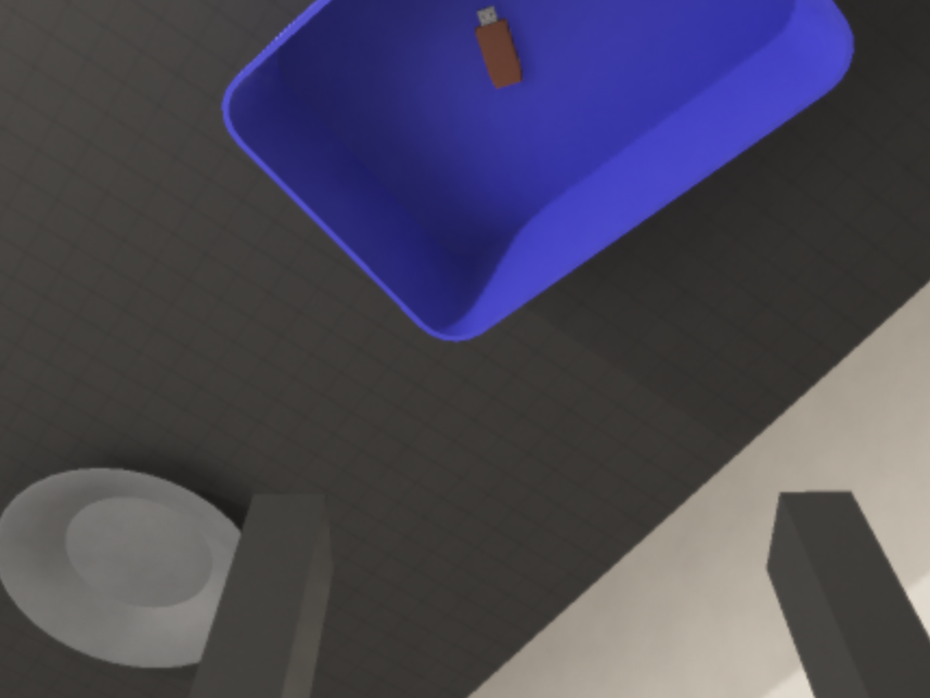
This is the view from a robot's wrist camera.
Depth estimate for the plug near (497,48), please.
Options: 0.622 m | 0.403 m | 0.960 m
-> 0.403 m
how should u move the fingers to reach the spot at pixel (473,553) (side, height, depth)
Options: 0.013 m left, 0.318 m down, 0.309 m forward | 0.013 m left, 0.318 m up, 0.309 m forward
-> 0.013 m left, 0.318 m down, 0.309 m forward
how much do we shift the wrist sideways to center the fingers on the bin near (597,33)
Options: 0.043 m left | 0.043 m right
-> 0.043 m right
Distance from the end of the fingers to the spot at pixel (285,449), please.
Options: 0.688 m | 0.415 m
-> 0.415 m
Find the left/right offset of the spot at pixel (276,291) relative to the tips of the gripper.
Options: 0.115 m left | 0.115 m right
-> 0.115 m left
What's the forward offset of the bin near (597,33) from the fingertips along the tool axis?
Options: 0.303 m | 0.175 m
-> 0.303 m
